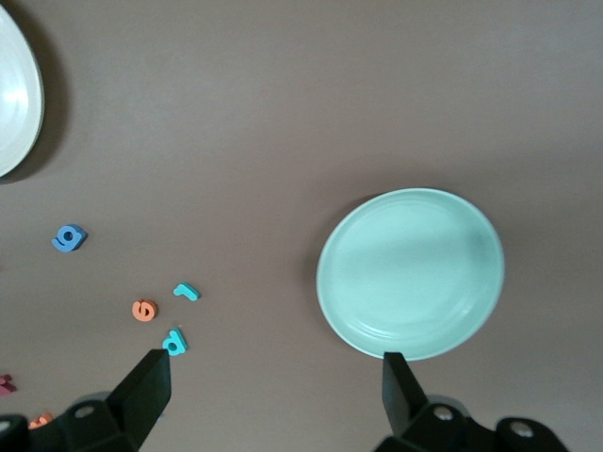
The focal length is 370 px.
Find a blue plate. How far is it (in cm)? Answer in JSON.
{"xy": [411, 275], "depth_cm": 41.0}
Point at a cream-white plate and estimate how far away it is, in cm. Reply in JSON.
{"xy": [22, 93], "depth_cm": 35.9}
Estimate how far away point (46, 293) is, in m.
0.428
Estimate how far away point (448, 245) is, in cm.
40.1
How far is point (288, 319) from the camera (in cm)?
43.2
